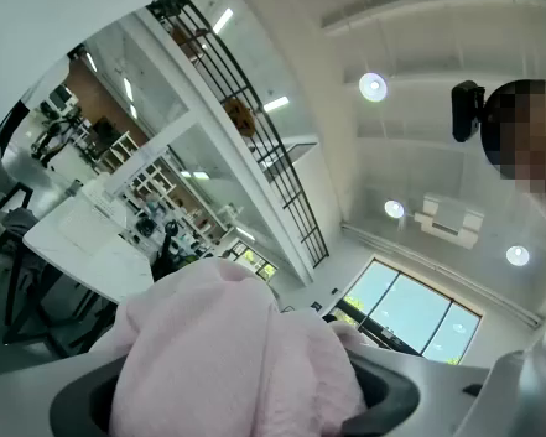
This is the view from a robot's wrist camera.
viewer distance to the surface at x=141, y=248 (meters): 3.06
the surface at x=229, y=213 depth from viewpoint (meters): 3.77
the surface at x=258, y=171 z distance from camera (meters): 3.68
